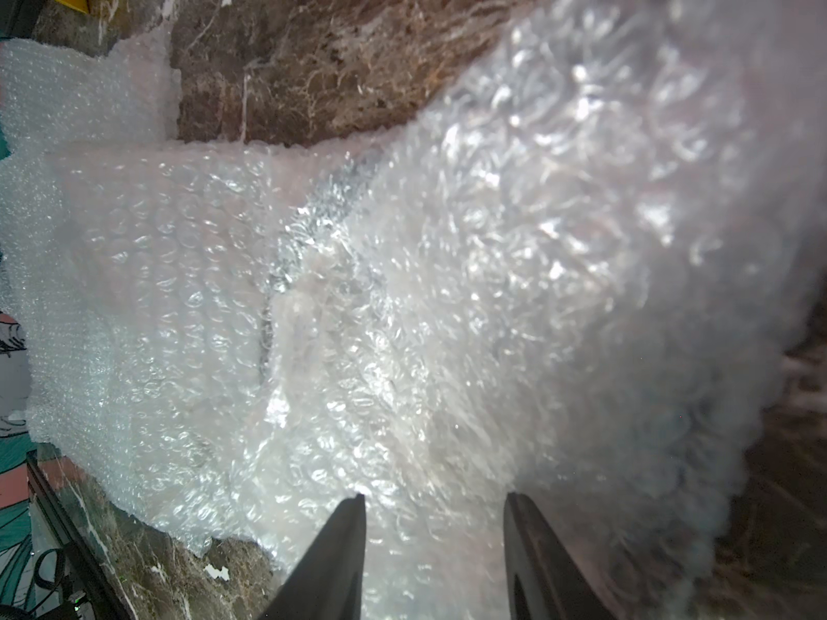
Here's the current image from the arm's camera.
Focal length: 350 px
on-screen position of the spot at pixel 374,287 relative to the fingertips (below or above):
above
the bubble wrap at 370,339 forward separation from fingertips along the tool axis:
2 inches
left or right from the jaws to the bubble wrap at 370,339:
left
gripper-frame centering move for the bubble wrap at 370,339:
1 inch left, 1 inch up
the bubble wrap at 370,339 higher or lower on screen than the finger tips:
higher
